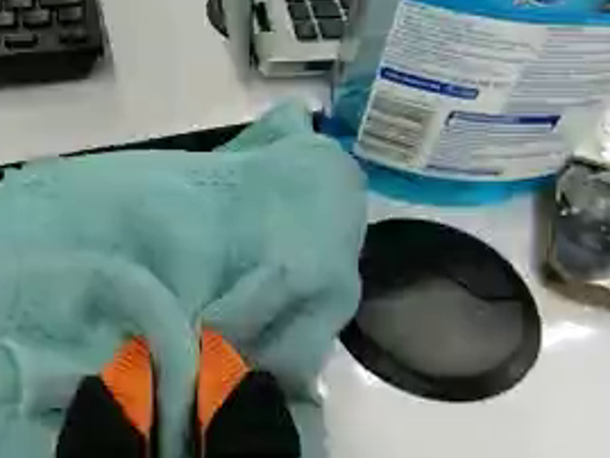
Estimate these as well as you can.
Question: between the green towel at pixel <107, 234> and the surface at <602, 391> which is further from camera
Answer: surface at <602, 391>

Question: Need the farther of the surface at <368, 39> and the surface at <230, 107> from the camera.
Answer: surface at <230, 107>

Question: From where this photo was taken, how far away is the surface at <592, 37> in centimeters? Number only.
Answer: 22.1

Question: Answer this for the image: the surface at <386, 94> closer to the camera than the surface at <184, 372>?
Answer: Nope.

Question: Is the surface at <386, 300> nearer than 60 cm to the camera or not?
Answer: Yep.

